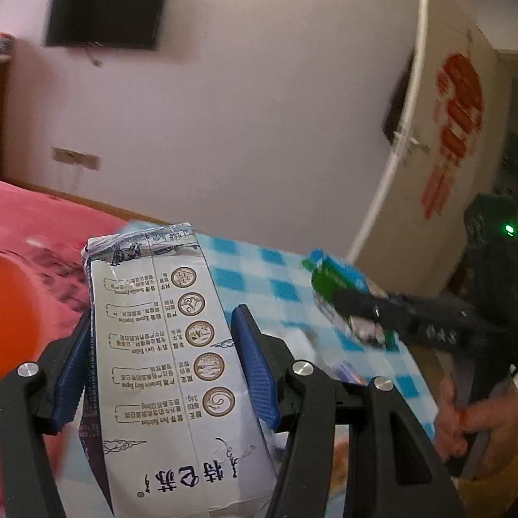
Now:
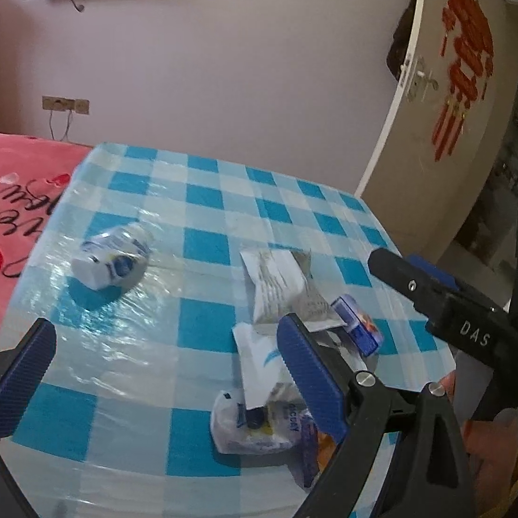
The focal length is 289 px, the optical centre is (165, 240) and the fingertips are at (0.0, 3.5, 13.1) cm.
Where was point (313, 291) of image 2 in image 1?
[319, 360]
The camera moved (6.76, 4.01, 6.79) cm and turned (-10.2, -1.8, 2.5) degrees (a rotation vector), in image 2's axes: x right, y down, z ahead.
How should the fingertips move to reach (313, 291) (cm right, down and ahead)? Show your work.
Same point in image 1: (319, 360)
Lens distortion: too large to triangulate
Depth ≈ 24.8 cm
Right of the camera ≈ 14.1 cm
Down from the camera ≈ 4.9 cm
From the fingertips = (right, down, depth) - fingertips = (14.1, 4.9, 24.8) - (0.0, 3.5, 13.1) = (14.1, 1.4, 11.7) cm
Between the fingers? no
